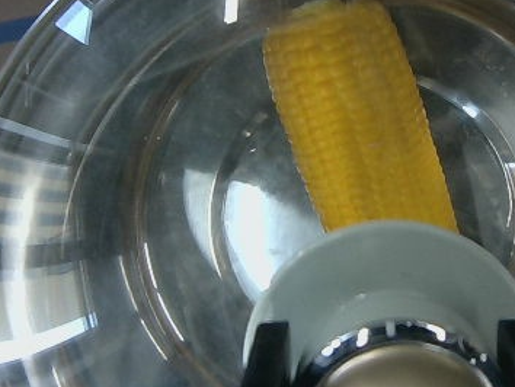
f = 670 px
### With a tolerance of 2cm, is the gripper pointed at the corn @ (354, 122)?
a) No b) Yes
a

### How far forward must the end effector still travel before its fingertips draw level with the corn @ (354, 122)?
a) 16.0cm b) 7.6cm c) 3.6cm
b

